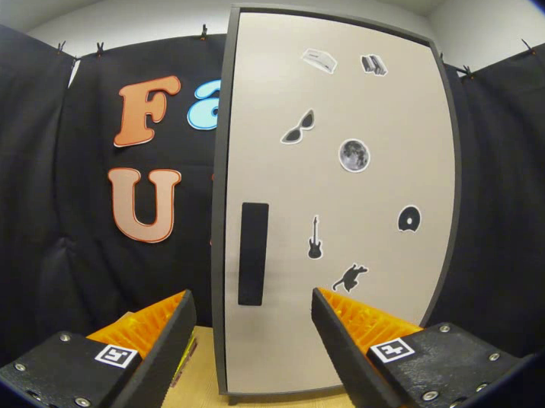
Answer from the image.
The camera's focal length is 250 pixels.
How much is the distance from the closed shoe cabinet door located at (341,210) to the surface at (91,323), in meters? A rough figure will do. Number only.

1.21

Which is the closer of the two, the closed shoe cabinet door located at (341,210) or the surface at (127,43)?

closed shoe cabinet door located at (341,210)

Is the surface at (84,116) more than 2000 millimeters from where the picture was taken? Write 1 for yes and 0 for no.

0

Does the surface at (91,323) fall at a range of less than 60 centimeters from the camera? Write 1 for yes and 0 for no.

0

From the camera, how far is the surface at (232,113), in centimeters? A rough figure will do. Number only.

28

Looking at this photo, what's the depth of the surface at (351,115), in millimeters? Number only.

292

